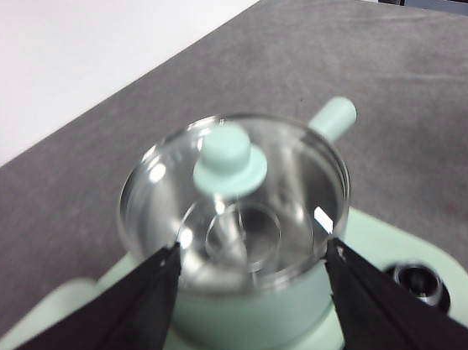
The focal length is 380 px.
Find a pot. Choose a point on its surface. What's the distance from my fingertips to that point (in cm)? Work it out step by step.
Where the fingertips would meet: pixel (256, 252), depth ≈ 12.3 cm
Pot: pixel (248, 189), depth ≈ 24.1 cm
Forward = object depth - fingertip depth = 24.1 - 12.3 = 11.8 cm
Right of the fingertips ≈ -0.4 cm
Down from the fingertips ≈ -1.2 cm
Straight-line distance = sqrt(forward^2 + right^2 + down^2) = sqrt(11.8^2 + (-0.4)^2 + (-1.2)^2) = 11.9 cm
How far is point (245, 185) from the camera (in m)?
0.241
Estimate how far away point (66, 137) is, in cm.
57.1
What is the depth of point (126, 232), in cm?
24.9
